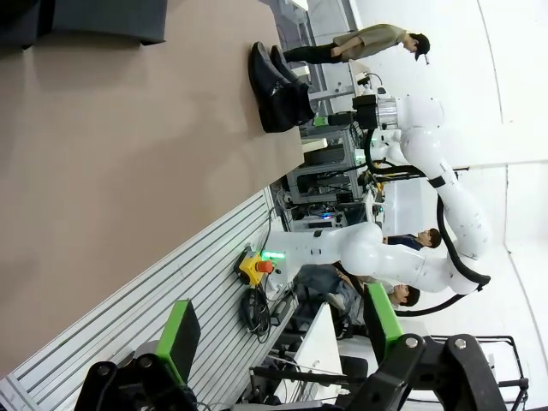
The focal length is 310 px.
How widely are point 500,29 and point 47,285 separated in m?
4.27

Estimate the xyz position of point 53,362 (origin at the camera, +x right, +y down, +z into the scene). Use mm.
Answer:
(-396, 272, 409)

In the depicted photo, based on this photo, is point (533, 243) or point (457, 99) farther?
point (533, 243)

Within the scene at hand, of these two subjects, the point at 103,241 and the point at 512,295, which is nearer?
the point at 103,241

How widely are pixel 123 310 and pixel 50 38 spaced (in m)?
0.53

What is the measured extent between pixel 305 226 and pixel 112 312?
2564 mm

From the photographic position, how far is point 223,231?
2.946 ft

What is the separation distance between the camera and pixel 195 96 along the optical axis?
2.015 feet

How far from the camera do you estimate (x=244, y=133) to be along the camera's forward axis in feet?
2.55

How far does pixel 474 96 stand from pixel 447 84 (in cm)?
36.8

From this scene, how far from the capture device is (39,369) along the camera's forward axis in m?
0.38

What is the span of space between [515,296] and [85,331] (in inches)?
157.93

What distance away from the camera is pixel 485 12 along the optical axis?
246.7 cm

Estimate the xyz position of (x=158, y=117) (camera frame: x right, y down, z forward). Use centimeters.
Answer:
(-21.0, -16.9, 52.2)

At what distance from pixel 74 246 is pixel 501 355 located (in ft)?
10.99

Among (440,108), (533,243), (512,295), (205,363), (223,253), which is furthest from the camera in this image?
(533,243)

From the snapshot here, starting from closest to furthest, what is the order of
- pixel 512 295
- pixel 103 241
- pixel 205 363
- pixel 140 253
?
pixel 103 241 → pixel 140 253 → pixel 205 363 → pixel 512 295

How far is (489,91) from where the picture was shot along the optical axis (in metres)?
2.85

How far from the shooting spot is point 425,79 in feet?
10.26

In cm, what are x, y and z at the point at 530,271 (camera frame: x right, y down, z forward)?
(327.9, 77.1, 296.6)

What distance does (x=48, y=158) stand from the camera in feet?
1.10

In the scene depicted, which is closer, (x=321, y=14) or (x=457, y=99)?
(x=457, y=99)

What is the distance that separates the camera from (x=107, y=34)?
35.0 centimetres
